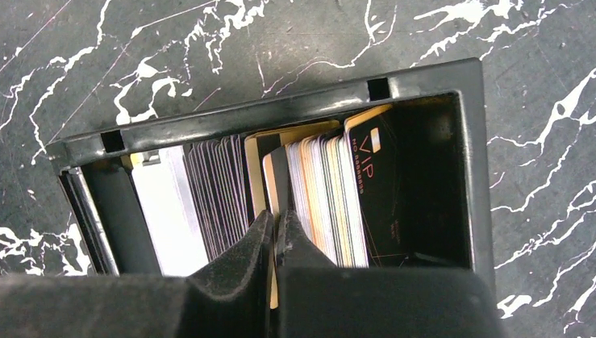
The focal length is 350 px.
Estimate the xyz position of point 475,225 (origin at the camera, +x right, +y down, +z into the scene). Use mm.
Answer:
(76, 24, 148)

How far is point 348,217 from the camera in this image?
169mm

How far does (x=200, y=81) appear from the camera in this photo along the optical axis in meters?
0.187

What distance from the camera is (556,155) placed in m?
0.202

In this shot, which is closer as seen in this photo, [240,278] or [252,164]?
[240,278]

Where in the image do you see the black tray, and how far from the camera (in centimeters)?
(275, 112), 14.2 centimeters

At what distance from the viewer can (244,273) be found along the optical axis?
7.9 cm

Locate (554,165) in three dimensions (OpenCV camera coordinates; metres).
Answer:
(0.150, -0.002, 0.203)

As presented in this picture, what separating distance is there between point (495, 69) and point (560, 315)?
166mm

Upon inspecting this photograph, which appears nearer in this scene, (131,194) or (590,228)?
(131,194)

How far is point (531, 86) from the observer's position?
193mm

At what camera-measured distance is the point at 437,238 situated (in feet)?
0.566

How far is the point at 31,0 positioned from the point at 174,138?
11.6 centimetres

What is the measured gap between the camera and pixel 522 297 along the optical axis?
0.222 metres

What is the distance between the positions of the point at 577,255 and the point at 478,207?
4.94 inches

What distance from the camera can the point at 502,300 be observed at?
0.727ft

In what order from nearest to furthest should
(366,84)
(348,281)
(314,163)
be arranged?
(348,281), (366,84), (314,163)

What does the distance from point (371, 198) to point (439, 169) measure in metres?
0.039
